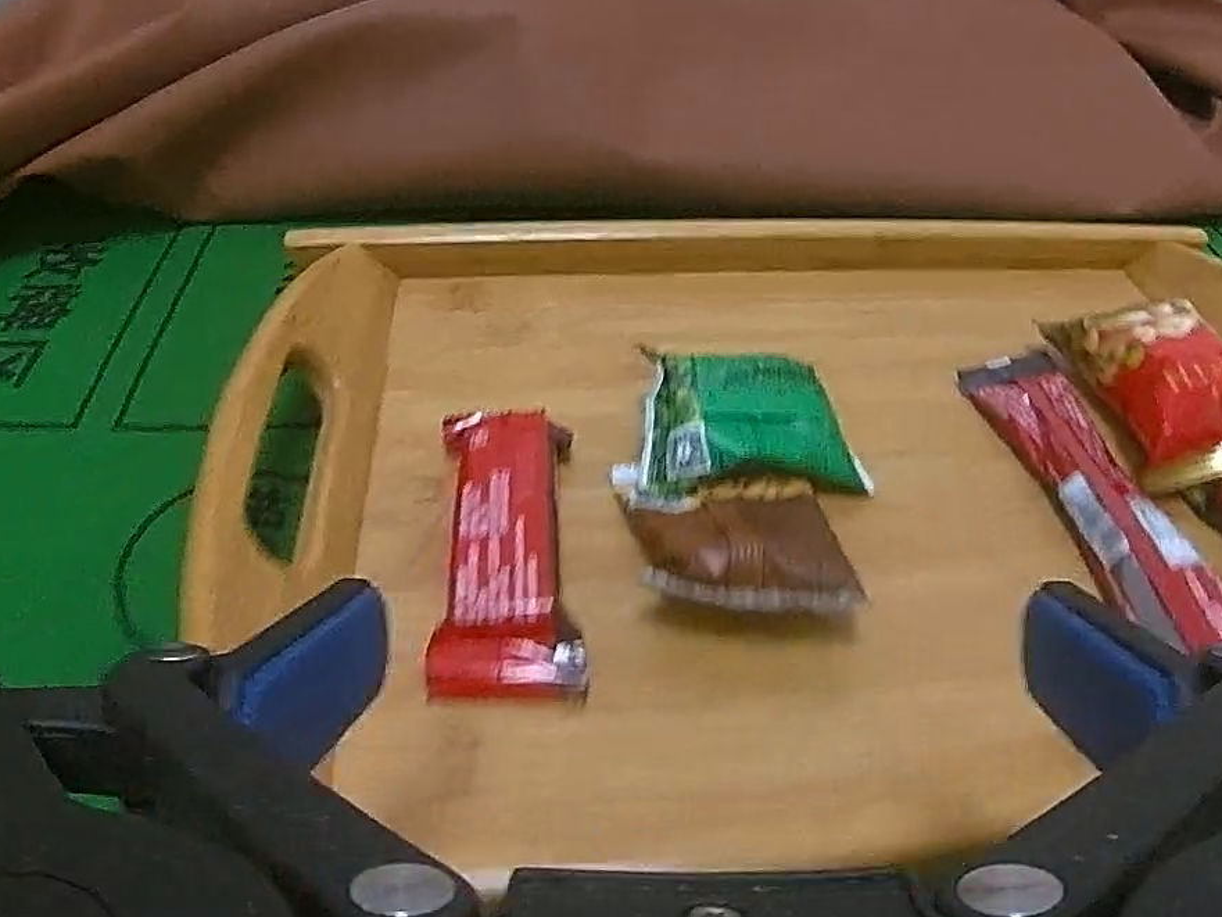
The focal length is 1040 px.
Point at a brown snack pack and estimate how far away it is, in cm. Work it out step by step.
Pixel: (745, 544)
Endpoints: (636, 539), (841, 549)
Apparent size = sqrt((841 - 636)^2 + (549 - 539)^2) = 205 px
Physical size: about 5.1 cm
Depth = focal length * physical size / apparent size = 1040 * 5.1 / 205 = 25.9 cm
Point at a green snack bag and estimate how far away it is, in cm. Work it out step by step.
Pixel: (721, 412)
Endpoints: (645, 423), (838, 423)
Apparent size = 838 - 645 = 193 px
Physical size: about 5.5 cm
Depth = focal length * physical size / apparent size = 1040 * 5.5 / 193 = 29.6 cm
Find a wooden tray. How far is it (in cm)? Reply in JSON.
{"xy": [892, 733], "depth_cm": 22.8}
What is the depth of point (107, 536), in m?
0.266
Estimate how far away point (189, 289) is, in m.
0.376
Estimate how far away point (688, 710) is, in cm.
23.0
